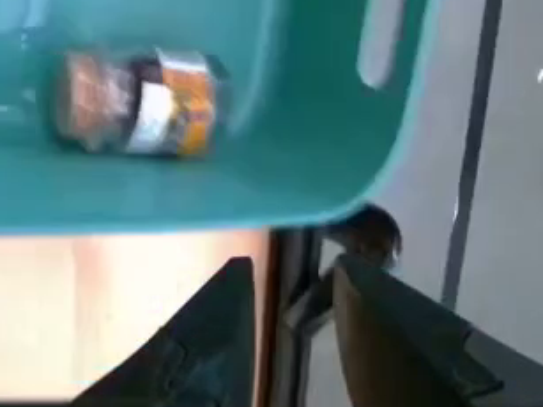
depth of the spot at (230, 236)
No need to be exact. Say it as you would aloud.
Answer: Two hundred eighty-nine millimetres.
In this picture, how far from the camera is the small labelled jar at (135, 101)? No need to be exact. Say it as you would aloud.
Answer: One hundred ninety-seven millimetres.
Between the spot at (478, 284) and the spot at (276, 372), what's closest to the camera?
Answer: The spot at (276, 372).
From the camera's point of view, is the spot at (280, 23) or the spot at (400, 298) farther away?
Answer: The spot at (280, 23).
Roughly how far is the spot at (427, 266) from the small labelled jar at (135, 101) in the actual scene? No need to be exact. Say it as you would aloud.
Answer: One thousand six hundred thirty-six millimetres.
